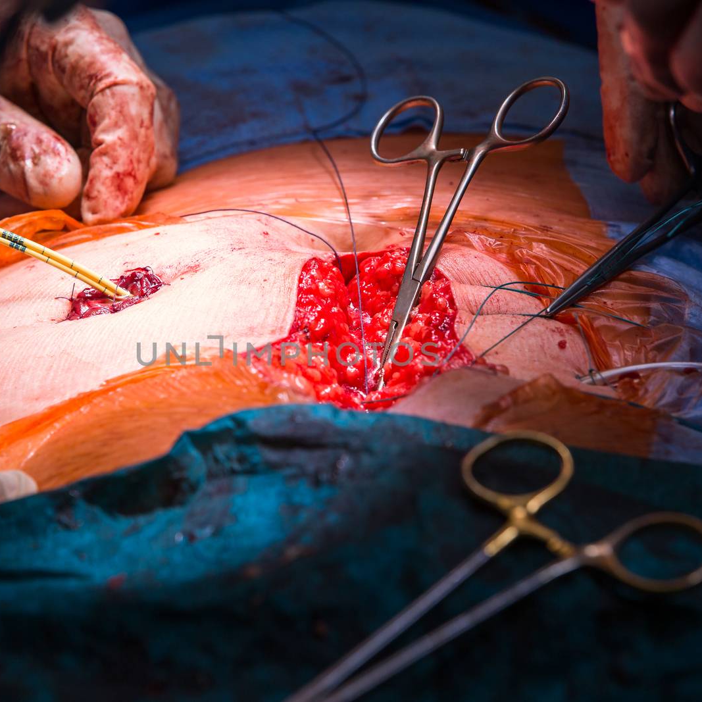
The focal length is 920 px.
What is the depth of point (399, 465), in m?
0.240
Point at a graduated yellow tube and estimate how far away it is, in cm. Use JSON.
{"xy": [25, 247], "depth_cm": 33.3}
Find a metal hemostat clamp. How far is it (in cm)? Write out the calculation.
Position in the image: (433, 165)
Edges: (378, 389), (534, 79)
Size in the image = √((534 - 378)² + (389 - 79)²) = 347 px
Real size ≈ 12.5 cm
Depth = focal length · real size / size in the image = 920 · 12.5 / 347 = 33.1 cm
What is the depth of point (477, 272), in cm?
33.3
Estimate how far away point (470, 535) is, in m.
0.225
